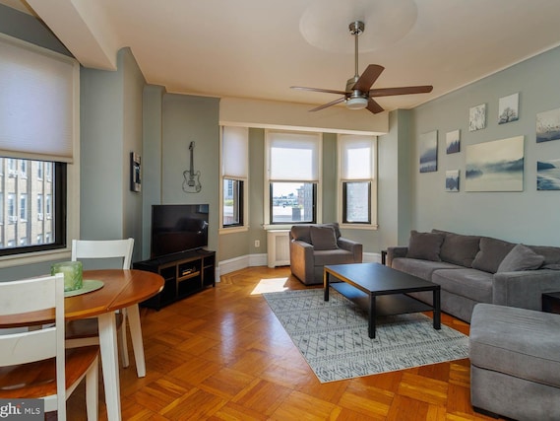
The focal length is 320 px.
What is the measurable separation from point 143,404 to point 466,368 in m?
2.15

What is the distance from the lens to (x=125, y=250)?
2.44 meters

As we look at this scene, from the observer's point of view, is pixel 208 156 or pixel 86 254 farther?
pixel 208 156

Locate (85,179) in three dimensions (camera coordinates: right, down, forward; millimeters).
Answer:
(-1821, -285, 3042)

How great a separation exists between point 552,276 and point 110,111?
4.24m

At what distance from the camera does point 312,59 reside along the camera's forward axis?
3423 mm

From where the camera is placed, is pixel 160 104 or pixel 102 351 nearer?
pixel 102 351

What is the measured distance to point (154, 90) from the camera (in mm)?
4188

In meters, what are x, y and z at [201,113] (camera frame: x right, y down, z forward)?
(-1.12, -1.38, 4.58)

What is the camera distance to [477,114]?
3835 mm

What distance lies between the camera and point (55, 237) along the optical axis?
2931 mm

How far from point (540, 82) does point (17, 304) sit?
14.5ft

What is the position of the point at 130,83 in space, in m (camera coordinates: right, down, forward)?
(-1.56, -1.33, 3.38)

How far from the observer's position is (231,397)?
1940 millimetres

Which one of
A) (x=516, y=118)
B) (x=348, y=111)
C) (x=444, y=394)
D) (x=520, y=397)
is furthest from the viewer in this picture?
(x=348, y=111)

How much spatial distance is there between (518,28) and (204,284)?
4.27 meters

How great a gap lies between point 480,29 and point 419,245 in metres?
2.47

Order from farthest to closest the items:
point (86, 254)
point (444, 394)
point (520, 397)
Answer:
1. point (86, 254)
2. point (444, 394)
3. point (520, 397)

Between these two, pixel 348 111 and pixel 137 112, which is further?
pixel 348 111

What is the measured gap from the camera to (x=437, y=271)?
340cm

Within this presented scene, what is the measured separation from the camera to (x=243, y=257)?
18.0 ft

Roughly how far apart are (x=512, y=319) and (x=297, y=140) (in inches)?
173

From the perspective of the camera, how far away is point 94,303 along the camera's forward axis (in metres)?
1.50
